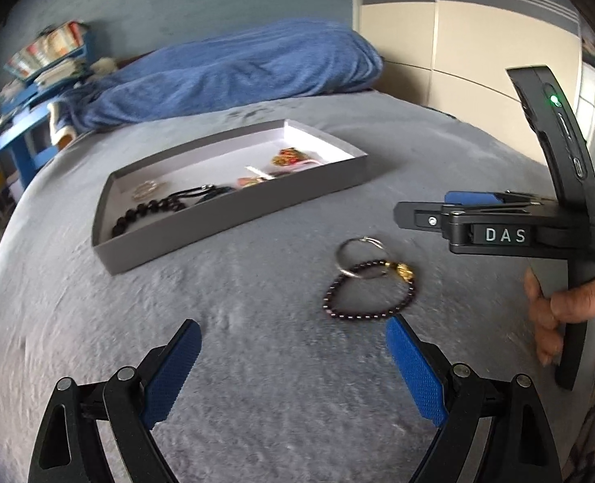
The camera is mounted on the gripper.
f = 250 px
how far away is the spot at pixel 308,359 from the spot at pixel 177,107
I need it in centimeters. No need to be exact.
92 centimeters
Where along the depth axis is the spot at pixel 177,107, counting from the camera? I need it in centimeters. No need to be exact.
73 centimeters
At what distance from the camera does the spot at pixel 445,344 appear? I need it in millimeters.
129 millimeters
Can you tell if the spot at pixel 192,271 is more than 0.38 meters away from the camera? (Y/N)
N
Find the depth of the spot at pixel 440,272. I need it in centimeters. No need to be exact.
18 centimeters
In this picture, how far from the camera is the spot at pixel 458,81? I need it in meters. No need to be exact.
0.95 meters
